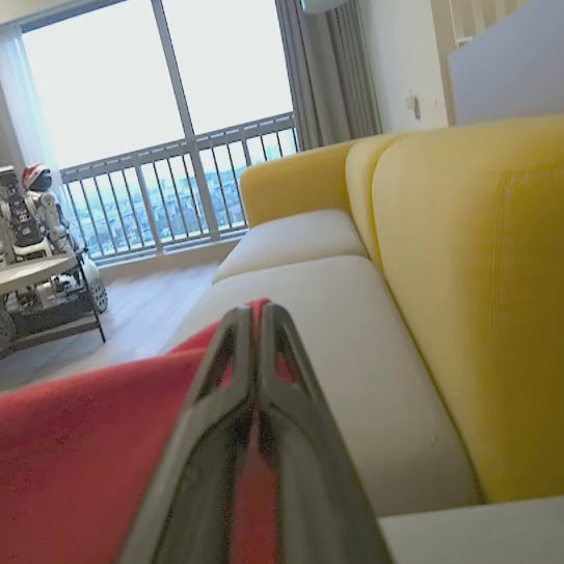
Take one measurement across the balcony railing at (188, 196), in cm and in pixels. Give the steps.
Real span ≈ 83.2 cm
Edges: (174, 141), (200, 242)
Apparent span = √((200 − 174)² + (242 − 141)²) = 104 px
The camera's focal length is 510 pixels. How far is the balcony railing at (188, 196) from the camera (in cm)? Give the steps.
Depth = focal length × real span ÷ apparent span = 510 × 83.2 ÷ 104 = 408.0 cm
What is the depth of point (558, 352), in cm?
50.8
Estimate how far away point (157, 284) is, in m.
3.669
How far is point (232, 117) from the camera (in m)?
3.996
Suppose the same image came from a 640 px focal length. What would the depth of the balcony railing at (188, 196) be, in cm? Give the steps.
Depth = focal length × real span ÷ apparent span = 640 × 83.2 ÷ 104 = 512.0 cm
